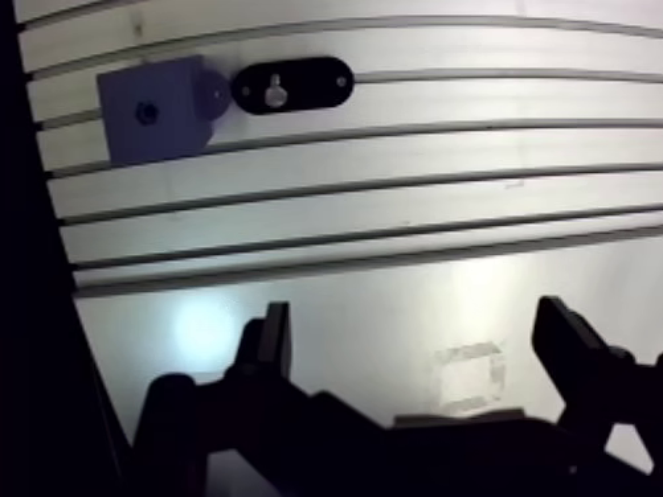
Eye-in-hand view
Q1. Is the black oval holder @ column 291, row 87 farther from the camera than the surface at column 438, row 337? (yes/no)
A1. no

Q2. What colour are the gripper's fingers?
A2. Black

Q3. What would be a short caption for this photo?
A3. Robot gripper above a grooved metal surface

Q4. Tell me which of the blue block @ column 151, row 110 and the surface at column 234, row 189 is more distant from the lens.
A4. the surface at column 234, row 189

Q5. Report the depth value at the surface at column 522, row 152.
A5. ~46.8 centimeters

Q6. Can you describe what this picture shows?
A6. A gripper's two open fingers reach over a pale, grooved metal surface, with a blue-purple block that has a hole in its face and a rounded black plate near the top left.

